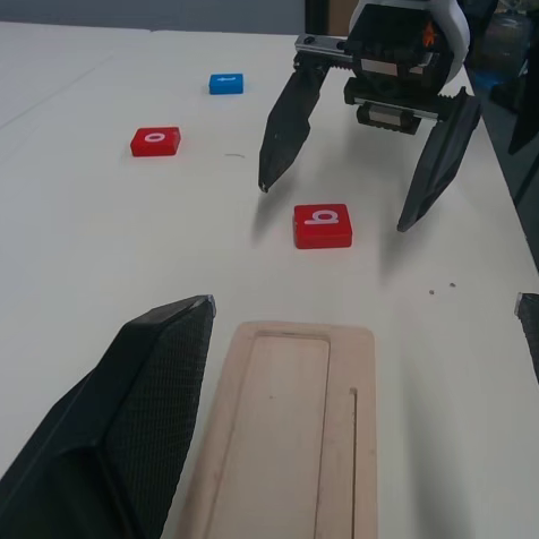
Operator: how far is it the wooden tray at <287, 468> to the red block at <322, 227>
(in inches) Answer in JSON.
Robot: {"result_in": 5.3}
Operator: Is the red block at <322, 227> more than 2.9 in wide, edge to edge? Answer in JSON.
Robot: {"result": false}
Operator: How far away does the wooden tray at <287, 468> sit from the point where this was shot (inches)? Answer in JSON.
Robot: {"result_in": 6.2}
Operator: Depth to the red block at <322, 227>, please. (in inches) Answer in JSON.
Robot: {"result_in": 10.0}
